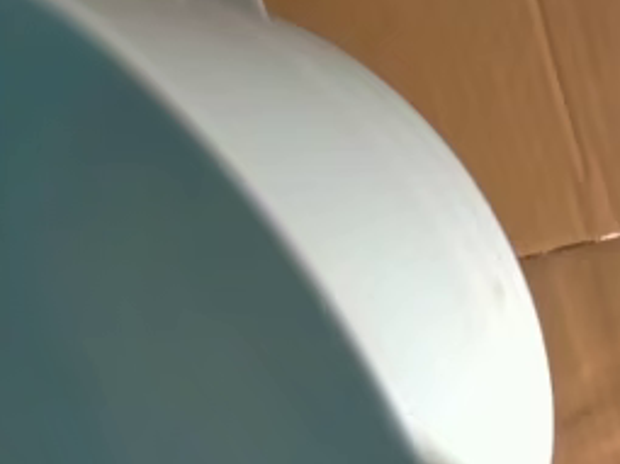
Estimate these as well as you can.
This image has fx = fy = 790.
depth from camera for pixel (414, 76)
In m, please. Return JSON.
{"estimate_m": 0.324}

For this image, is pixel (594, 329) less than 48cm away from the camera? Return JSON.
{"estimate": true}

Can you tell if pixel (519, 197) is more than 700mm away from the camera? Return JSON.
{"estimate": false}

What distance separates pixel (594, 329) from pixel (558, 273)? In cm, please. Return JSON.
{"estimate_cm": 2.9}

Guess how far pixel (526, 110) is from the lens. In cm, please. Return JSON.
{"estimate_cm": 31.3}

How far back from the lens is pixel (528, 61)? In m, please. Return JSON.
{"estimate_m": 0.307}

